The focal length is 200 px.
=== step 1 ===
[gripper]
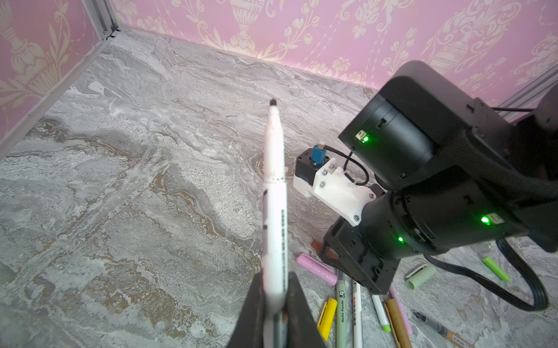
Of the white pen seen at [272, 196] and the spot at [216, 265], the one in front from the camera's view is the white pen seen at [272, 196].
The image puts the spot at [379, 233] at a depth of 7.2 in.
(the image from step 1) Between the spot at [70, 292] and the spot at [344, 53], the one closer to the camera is the spot at [70, 292].
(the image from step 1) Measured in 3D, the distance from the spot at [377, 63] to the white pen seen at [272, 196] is 24.8 in.
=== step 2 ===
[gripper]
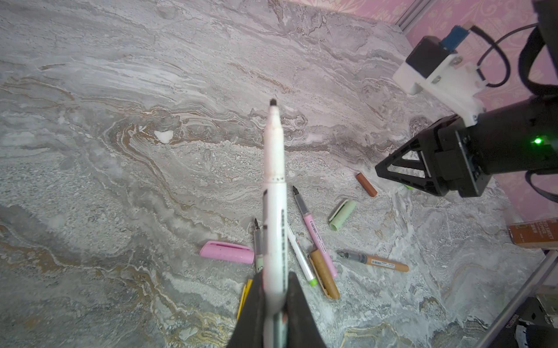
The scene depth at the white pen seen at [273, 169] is 3.1 in.
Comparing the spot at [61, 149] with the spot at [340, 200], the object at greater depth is the spot at [340, 200].
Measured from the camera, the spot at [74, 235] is 7.3 in away.
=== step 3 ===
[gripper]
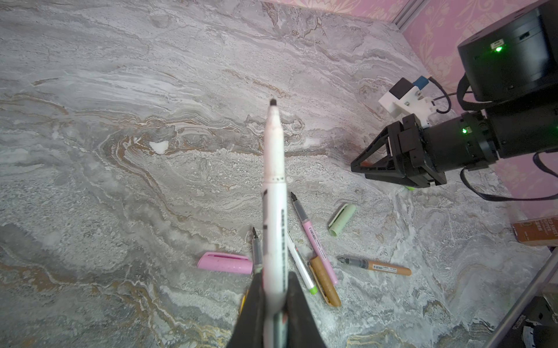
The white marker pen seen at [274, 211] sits 3.1 in from the camera.
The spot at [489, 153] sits 8.1 in from the camera.
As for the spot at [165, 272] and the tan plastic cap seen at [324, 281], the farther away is the tan plastic cap seen at [324, 281].
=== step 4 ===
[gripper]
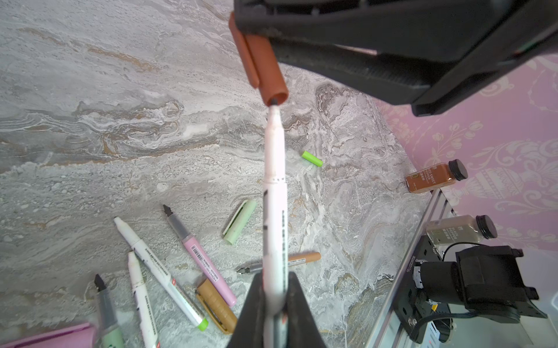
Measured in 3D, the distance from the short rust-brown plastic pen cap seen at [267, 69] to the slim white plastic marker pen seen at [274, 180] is 1.6 in.
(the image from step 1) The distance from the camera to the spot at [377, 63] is 21.9 in.
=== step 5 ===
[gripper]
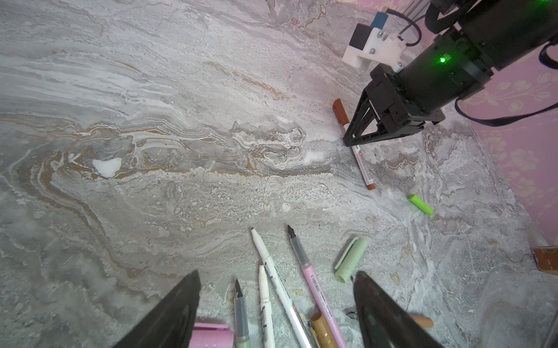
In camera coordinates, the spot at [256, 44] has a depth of 12.1 in.
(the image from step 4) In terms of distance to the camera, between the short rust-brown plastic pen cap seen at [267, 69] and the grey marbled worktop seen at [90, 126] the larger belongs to the grey marbled worktop.
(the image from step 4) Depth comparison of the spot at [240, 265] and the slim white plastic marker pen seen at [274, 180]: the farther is the spot at [240, 265].
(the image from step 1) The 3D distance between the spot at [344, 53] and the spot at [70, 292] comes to 26.4 in.
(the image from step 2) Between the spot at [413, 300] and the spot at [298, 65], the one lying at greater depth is the spot at [298, 65].
